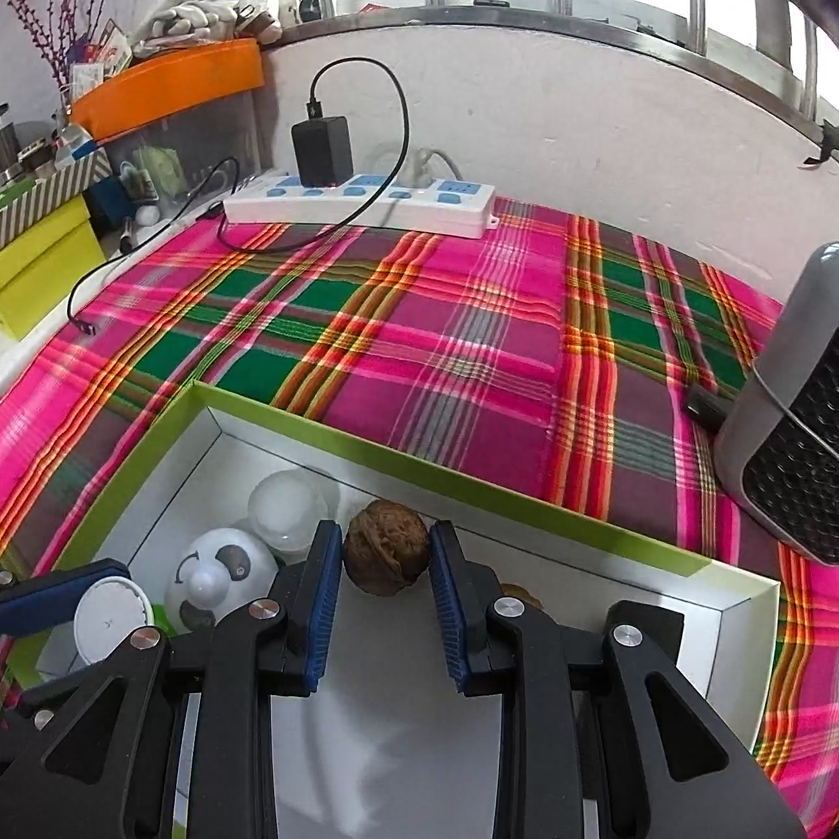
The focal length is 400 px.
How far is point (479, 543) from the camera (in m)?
0.136
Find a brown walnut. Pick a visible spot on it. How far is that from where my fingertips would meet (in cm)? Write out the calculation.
Where the fingertips would meet: at (384, 542), depth: about 12.9 cm
Brown walnut: at (386, 553), depth: about 11.0 cm
Ahead = object depth - fingertip depth = 11.0 - 12.9 = -1.9 cm
Right of the fingertips: about 0.1 cm
Down from the fingertips: about -0.2 cm
Straight-line distance = sqrt(ahead^2 + right^2 + down^2) = sqrt((-1.9)^2 + 0.1^2 + (-0.2)^2) = 1.9 cm
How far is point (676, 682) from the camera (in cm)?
4.7
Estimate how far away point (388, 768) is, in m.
0.092
